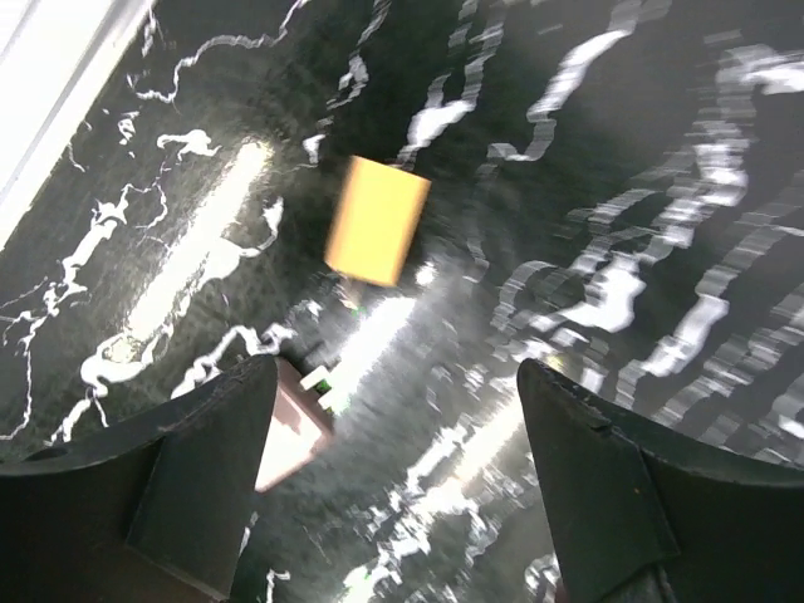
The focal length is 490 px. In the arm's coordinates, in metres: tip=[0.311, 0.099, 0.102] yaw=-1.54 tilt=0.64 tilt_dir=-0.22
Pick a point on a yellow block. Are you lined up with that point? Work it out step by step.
Yellow block: pixel (378, 214)
Where the gripper would land if it went straight down: (367, 304)
Error right in the image ≈ -0.001 m
Error up in the image ≈ 0.045 m
Image right, in the arm's axes = (cos(yaw), sin(yaw)) = (cos(-1.54), sin(-1.54)) = (0.031, -1.000)
Image up, in the arm's axes = (-sin(yaw), cos(yaw)) = (1.000, 0.031)
Move = error right × image right + error up × image up = -0.001 × (0.031, -1.000) + 0.045 × (1.000, 0.031) = (0.045, 0.002) m
Target = tip + move = (0.311, 0.099) + (0.045, 0.002) = (0.356, 0.101) m
Length of the move = √(0.045² + 0.002²) = 0.045 m
Lined up (within 0.02 m)? 0.045 ≥ 0.02, so no
